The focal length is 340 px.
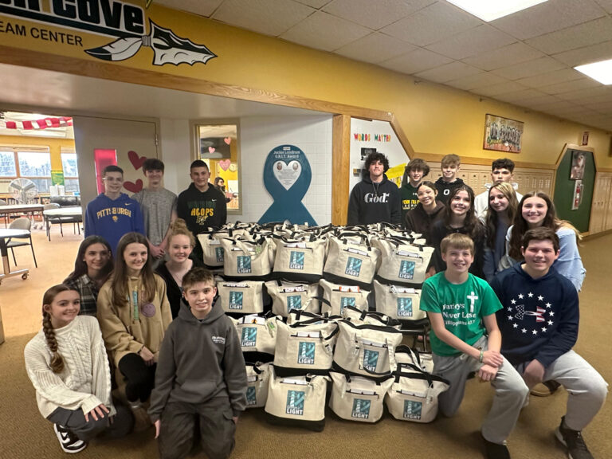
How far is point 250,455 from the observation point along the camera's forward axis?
5.83 feet

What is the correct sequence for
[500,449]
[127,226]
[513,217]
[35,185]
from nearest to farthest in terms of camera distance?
[500,449] < [513,217] < [127,226] < [35,185]

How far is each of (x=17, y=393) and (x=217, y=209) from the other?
1970mm

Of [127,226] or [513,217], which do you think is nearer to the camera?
[513,217]

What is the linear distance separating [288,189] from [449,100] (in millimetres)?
2970

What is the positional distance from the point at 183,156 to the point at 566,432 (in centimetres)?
454

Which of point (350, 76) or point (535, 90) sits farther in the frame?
point (535, 90)

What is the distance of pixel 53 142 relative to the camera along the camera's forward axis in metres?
12.3

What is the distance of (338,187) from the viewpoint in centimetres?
409

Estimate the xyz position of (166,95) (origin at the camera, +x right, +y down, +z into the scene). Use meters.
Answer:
(-1.28, -1.23, 3.10)

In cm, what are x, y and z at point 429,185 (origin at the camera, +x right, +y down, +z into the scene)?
(107, -38, 292)

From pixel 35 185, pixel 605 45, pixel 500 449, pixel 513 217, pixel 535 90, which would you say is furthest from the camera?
pixel 35 185

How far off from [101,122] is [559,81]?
6.19m

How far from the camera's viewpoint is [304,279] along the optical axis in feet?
8.13

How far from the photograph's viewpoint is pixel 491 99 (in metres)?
5.80

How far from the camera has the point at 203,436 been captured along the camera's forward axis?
175cm

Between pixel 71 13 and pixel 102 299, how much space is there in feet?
6.66

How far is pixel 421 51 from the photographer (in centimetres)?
374

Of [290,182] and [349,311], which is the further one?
[290,182]

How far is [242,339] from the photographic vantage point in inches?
84.9

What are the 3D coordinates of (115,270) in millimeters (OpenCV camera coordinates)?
(-1165, 251, 2061)

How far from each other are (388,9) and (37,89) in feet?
10.1

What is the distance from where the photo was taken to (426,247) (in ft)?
8.24
